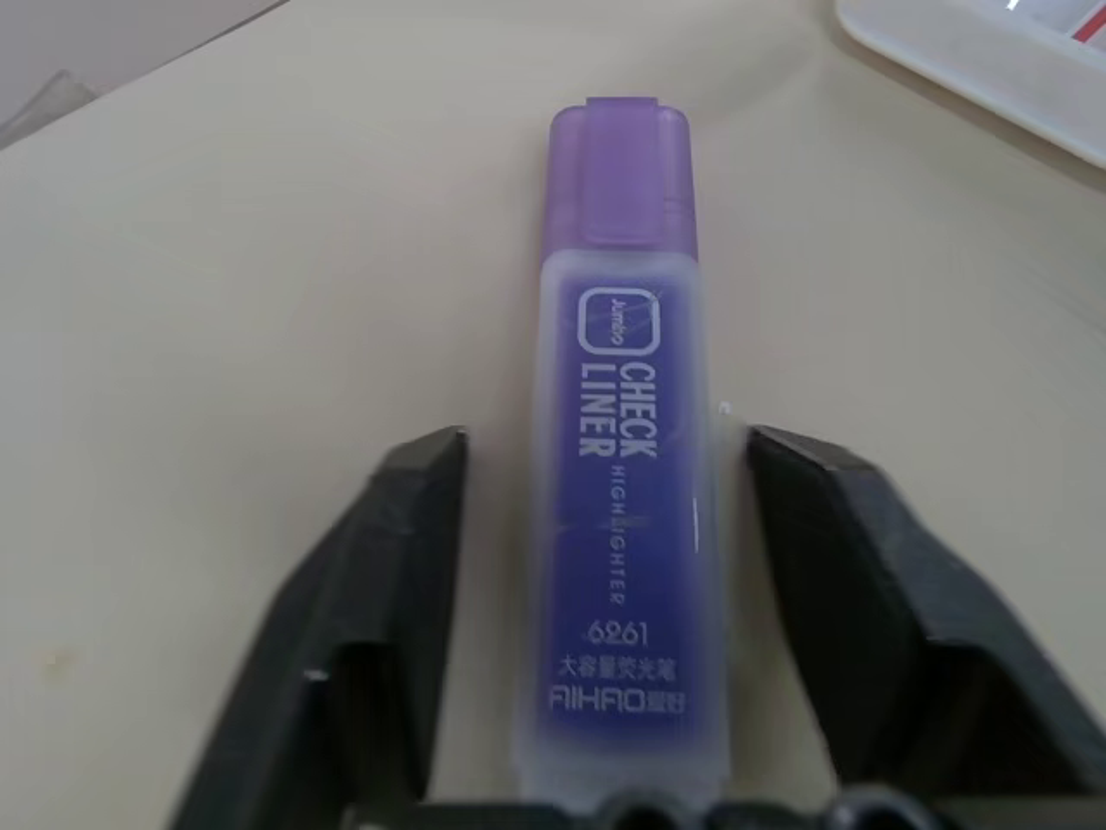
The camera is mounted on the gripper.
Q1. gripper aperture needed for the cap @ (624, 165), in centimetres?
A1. approx. 2.5 cm

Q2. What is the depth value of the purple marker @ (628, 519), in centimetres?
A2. approx. 8.8 cm

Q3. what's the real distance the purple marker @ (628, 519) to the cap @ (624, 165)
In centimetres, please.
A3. approx. 6.3 cm

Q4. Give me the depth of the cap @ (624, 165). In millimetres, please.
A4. approx. 117 mm

